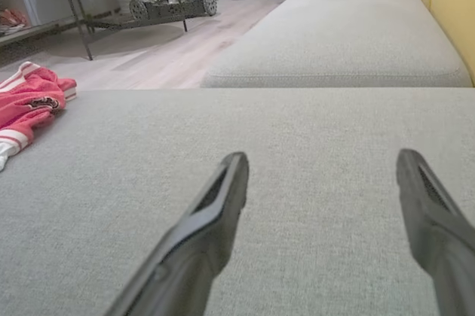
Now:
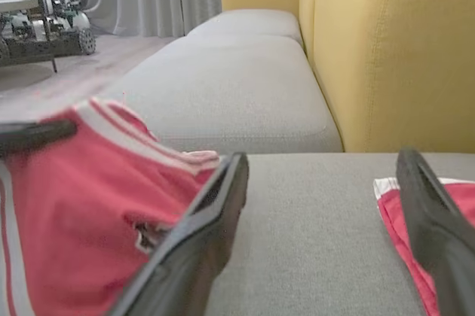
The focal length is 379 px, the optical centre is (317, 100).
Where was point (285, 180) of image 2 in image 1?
[434, 104]
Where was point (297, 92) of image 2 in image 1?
[425, 35]
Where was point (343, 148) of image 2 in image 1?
out of view
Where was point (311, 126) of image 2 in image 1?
[444, 66]
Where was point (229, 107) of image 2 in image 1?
[360, 47]
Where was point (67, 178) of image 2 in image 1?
moved
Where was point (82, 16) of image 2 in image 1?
out of view
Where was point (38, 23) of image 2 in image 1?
out of view
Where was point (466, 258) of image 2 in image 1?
on the gripper
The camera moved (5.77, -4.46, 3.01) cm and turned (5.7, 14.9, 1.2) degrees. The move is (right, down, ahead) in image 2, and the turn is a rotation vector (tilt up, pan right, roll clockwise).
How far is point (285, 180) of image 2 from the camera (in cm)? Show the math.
Match in image 1: (434, 104)
Lens distortion: small
Corrected for the turn = (434, 104) rotated by (-5.7, -14.9, -1.2) degrees = (333, 140)
Shift in x = 333 - 285 = 48 px
Pixels from centre = 333 - 317 = 16 px
Depth = (focal length * move right - pixels from centre * move ahead) / shift = (379 * 5.77 - 16 * 3.01) / 48 = (2186.83 - 48.16) / 48 = 2138.67 / 48 = 44.6 cm
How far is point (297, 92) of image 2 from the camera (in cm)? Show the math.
Match in image 1: (425, 35)
Lens distortion: small
Corrected for the turn = (425, 35) rotated by (-5.7, -14.9, -1.2) degrees = (322, 74)
Shift in x = 322 - 297 = 25 px
Pixels from centre = 322 - 317 = 5 px
Depth = (focal length * move right - pixels from centre * move ahead) / shift = (379 * 5.77 - 5 * 3.01) / 25 = (2186.83 - 15.05) / 25 = 2171.78 / 25 = 86.9 cm
